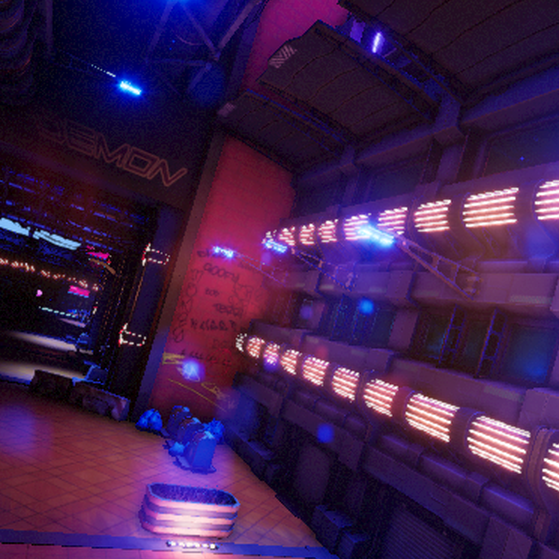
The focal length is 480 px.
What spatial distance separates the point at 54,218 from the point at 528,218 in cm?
2216

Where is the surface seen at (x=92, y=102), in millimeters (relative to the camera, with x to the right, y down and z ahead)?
(-7574, -7003, 20756)

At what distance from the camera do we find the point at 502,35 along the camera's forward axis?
427 inches

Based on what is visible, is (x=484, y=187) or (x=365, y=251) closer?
(x=484, y=187)

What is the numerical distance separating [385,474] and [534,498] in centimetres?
406

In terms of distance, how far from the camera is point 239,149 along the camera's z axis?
835 inches

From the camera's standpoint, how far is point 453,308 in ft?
36.9

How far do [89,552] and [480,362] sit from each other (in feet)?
29.0

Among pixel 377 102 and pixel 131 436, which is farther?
pixel 131 436

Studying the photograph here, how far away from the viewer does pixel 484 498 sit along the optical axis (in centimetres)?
896

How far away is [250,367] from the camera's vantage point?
21.1 meters

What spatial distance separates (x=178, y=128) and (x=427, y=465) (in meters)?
17.7

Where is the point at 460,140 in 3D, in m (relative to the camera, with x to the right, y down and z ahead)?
(4.91, -3.65, 13.38)

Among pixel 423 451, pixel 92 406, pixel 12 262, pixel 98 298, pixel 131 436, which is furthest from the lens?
pixel 12 262

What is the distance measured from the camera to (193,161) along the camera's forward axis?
73.5 feet

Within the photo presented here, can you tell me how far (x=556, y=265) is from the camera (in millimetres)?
9390

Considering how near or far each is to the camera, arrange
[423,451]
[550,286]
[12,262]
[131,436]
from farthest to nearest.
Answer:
[12,262], [131,436], [423,451], [550,286]

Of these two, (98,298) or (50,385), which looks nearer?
(50,385)

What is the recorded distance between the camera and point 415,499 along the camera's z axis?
33.1 feet

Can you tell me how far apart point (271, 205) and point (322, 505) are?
1309 cm

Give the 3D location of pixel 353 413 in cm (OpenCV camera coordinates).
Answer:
(221, 402, 1374)

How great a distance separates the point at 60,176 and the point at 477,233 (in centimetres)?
1879

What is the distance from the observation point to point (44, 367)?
996 inches
